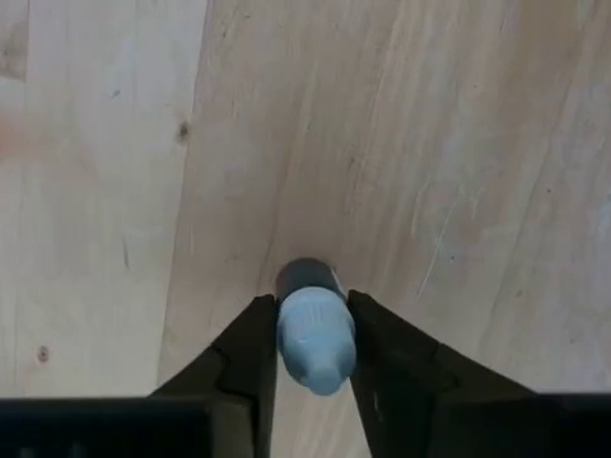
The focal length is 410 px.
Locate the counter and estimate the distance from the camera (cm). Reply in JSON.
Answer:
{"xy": [494, 153], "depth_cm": 11.7}

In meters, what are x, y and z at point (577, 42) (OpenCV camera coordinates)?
(0.068, -0.047, 0.110)

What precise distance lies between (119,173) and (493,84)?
0.106 m

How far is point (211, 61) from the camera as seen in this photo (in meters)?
0.110

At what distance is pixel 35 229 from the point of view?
0.394 feet

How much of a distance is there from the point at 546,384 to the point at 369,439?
7.7 cm

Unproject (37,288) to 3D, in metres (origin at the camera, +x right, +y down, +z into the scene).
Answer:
(-0.087, 0.019, 0.125)

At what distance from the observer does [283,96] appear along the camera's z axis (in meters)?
0.113

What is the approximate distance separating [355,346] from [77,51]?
4.20 inches

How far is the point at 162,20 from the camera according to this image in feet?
0.351

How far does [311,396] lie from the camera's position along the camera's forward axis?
136 mm

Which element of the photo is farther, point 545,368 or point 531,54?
point 545,368

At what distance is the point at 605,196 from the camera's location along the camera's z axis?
12.0cm

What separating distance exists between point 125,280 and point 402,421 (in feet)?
0.302

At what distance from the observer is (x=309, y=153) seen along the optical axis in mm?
116

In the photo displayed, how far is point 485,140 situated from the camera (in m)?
0.116

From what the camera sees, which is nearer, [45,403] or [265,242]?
[45,403]

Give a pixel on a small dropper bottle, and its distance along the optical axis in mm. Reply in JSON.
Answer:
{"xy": [313, 333], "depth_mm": 87}
